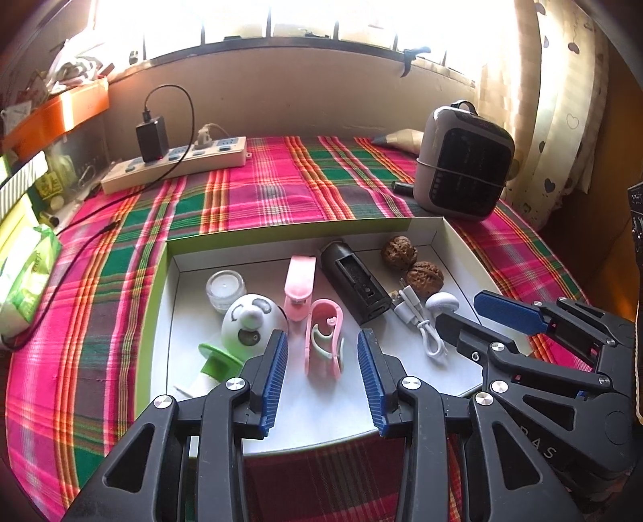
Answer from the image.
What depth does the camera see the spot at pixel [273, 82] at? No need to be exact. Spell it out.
Thirty-nine centimetres.

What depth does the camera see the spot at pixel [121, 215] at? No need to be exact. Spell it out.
Twenty-four centimetres.

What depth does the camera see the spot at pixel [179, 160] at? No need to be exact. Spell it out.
Twenty-nine centimetres.

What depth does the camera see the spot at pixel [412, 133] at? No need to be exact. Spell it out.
Forty centimetres.

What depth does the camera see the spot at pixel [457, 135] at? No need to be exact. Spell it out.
Twenty centimetres.

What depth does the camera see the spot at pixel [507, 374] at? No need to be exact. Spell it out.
Eight centimetres.

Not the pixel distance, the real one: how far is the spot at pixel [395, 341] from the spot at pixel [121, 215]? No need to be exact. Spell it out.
Thirty-four centimetres.

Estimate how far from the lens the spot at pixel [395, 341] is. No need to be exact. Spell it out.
Sixteen centimetres.

